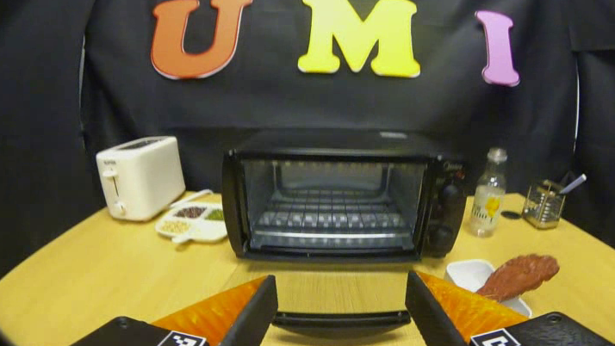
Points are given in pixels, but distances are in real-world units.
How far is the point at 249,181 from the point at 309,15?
537mm

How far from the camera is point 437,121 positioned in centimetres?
65.8

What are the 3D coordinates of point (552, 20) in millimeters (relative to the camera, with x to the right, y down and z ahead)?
(860, -628, 529)

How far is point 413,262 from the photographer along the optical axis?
0.37 metres

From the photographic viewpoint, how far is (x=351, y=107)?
658 millimetres

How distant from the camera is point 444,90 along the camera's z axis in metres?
0.64

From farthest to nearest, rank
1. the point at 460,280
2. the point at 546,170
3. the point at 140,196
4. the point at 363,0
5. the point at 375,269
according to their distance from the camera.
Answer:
the point at 546,170 > the point at 363,0 > the point at 140,196 > the point at 375,269 > the point at 460,280

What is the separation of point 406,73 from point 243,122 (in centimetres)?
44.6

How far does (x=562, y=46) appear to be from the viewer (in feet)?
1.82

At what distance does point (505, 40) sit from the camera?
574mm

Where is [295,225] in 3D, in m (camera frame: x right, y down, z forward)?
(-0.020, 0.096, 0.431)

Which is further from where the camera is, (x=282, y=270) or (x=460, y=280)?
(x=282, y=270)

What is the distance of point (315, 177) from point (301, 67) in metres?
0.32

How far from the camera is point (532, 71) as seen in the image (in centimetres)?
60.0

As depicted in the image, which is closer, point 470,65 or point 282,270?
point 282,270

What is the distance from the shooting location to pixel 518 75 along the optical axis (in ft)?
2.00

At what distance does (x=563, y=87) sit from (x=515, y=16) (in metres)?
0.34

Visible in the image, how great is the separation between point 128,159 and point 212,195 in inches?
10.16

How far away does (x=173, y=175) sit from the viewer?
601mm

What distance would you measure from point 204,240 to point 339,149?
29.6 cm

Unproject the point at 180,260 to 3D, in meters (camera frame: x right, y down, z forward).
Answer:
(-0.210, 0.161, 0.393)

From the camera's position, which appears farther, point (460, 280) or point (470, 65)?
point (470, 65)

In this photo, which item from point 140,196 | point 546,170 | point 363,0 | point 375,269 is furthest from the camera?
point 546,170
